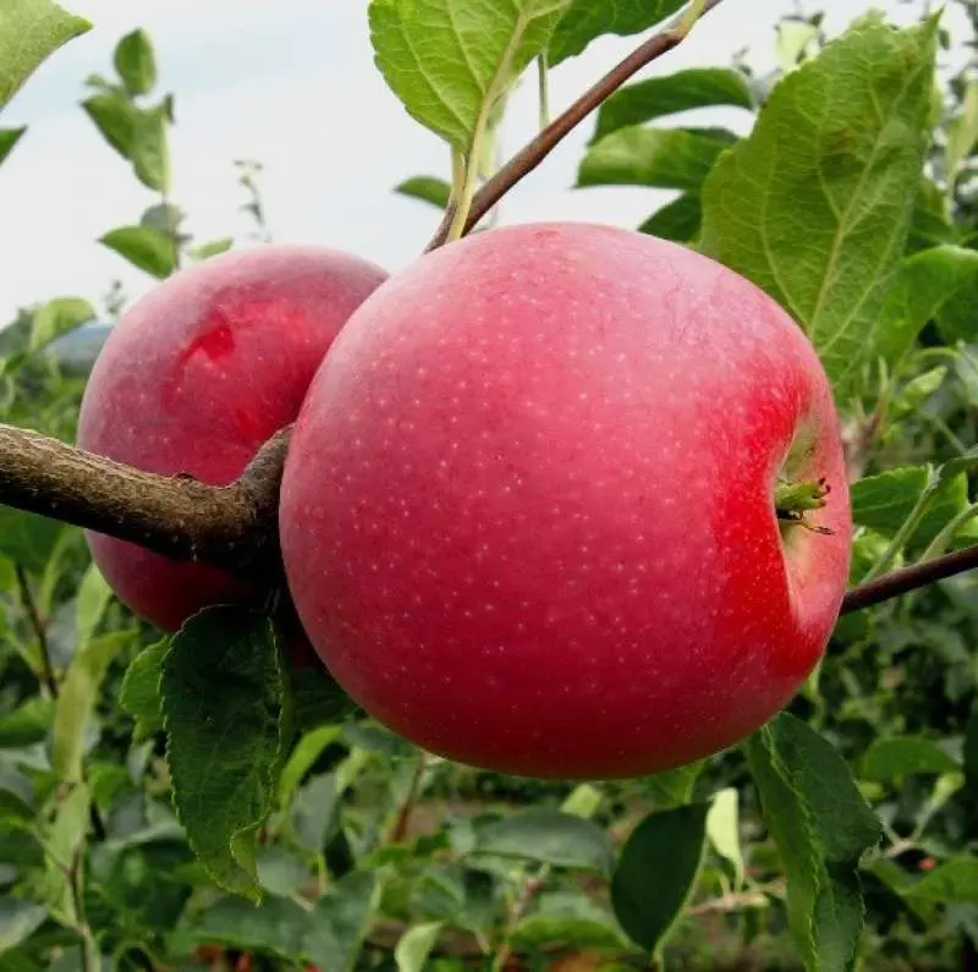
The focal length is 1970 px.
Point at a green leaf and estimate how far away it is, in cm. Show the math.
Location: (829, 188)
Edge pixels: (836, 394), (877, 12)
Apparent span = √((877 − 836)² + (394 − 12)²) = 384 px
Physical span ≈ 6.1 cm
Depth = focal length × physical span / apparent span = 1970 × 6.1 / 384 = 31.3 cm
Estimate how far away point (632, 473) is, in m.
0.267
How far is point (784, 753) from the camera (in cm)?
33.5
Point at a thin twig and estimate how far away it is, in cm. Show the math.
Location: (37, 630)
Edge pixels: (18, 564), (55, 697)
Apparent span = √((55 − 18)² + (697 − 564)²) = 138 px
Physical span ≈ 3.9 cm
Depth = focal length × physical span / apparent span = 1970 × 3.9 / 138 = 55.7 cm
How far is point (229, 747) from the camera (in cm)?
29.8
